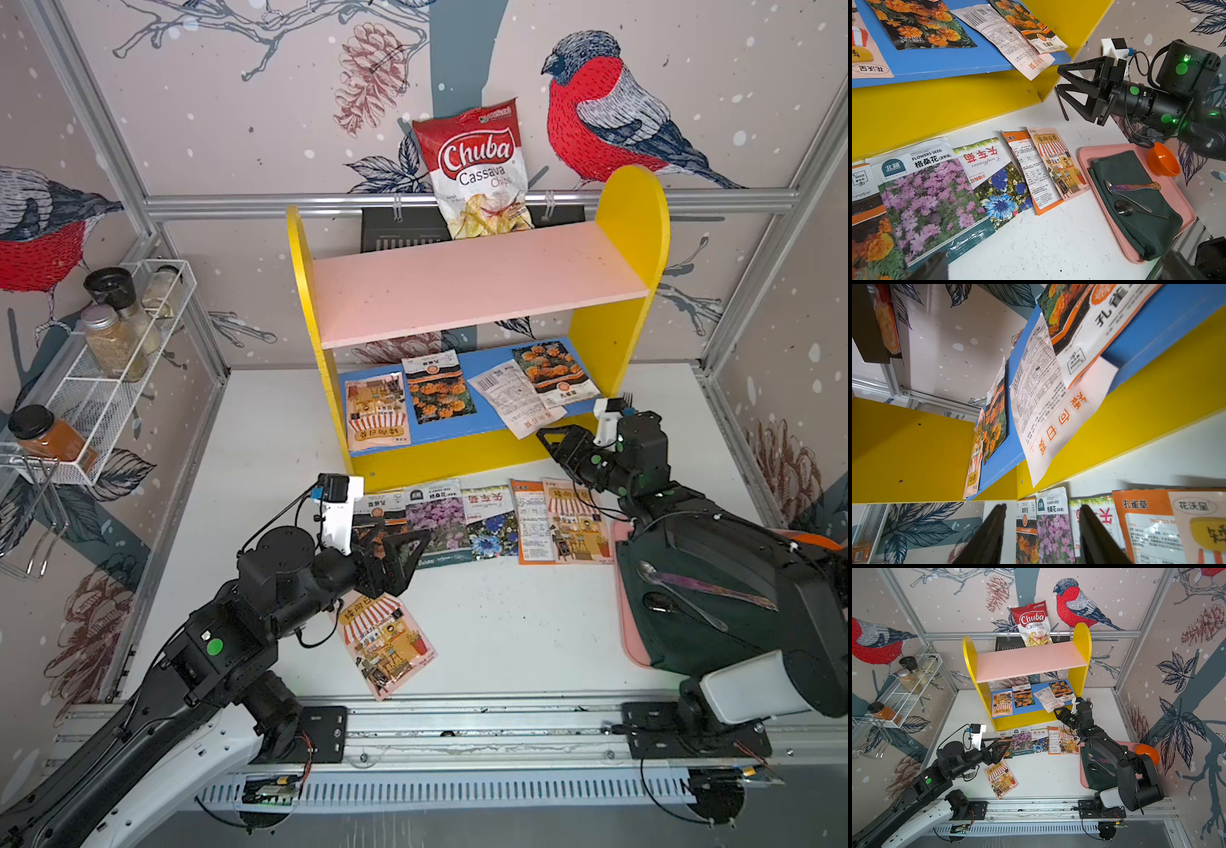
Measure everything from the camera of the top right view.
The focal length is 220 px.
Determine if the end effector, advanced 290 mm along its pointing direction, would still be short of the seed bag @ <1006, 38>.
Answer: yes
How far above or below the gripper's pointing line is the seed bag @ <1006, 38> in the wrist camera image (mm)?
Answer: up by 49
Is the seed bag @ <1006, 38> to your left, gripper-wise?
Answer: yes
